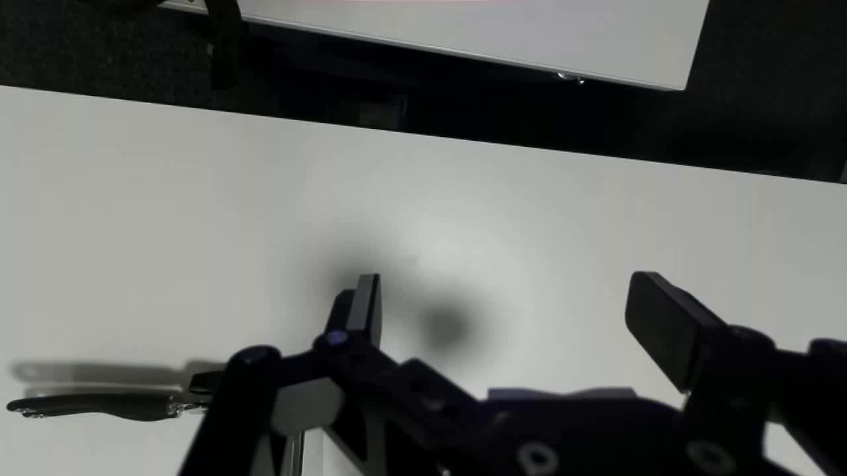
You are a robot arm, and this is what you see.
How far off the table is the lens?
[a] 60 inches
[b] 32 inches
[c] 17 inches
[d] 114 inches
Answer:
c
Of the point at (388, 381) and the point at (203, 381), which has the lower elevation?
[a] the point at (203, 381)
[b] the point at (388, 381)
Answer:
a
